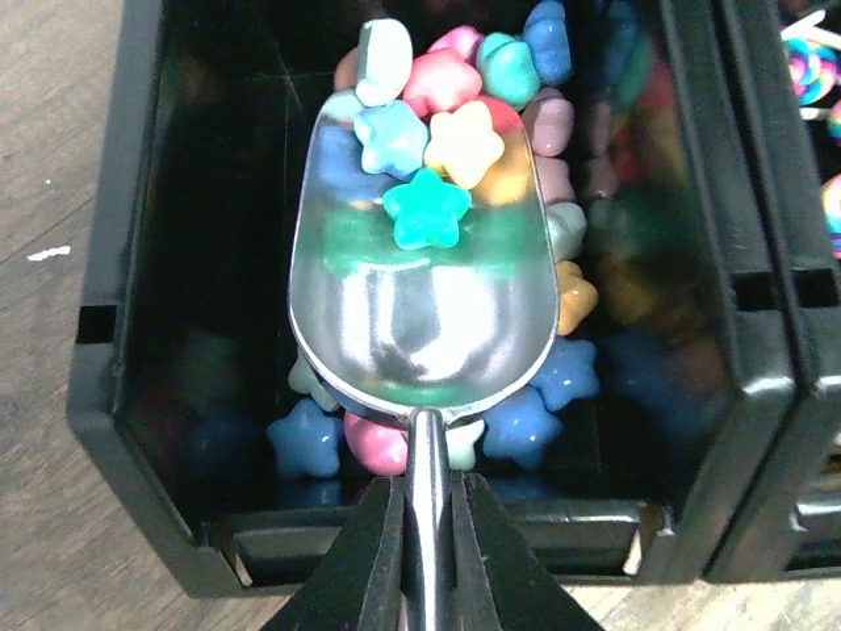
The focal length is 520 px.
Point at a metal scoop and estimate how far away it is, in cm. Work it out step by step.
Pixel: (427, 334)
Edge pixels: (301, 350), (531, 376)
Size in the image = √((531 − 301)² + (376 − 350)²) = 231 px
Actual size ≈ 4.7 cm
Depth = focal length × actual size / size in the image = 520 × 4.7 / 231 = 10.6 cm
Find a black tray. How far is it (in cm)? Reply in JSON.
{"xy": [632, 498], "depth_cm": 11.2}
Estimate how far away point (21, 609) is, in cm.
15.1
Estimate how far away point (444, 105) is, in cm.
15.1
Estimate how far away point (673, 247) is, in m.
0.10
